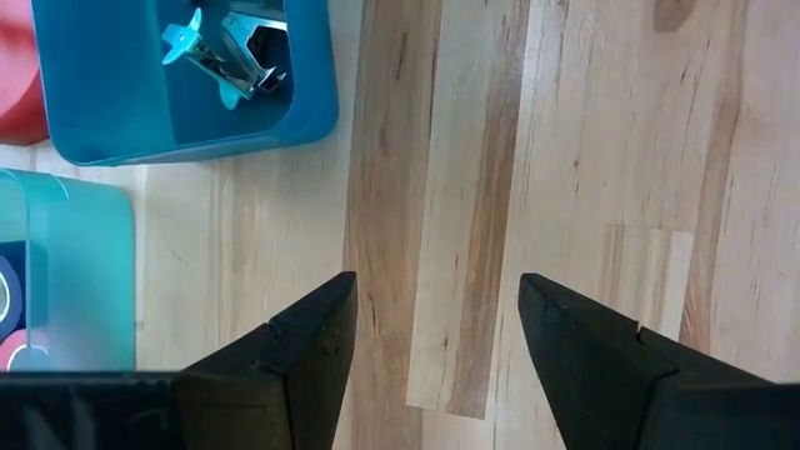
- Distance of the blue bin near <138, 111> from the lens? Write numbers in words.
- twenty-three centimetres
- Which way to the blue bin near <138, 111> from the tool tip, left or right?
- left
- So is the translucent teal bin near <65, 216> left of the fingers, or right of them?
- left
- Robot self-check: advance 19 centimetres in gripper direction; still short of the translucent teal bin near <65, 216>?
- nope
- End effector frame, image vertical: up or down toward the blue bin near <138, 111>?
- up
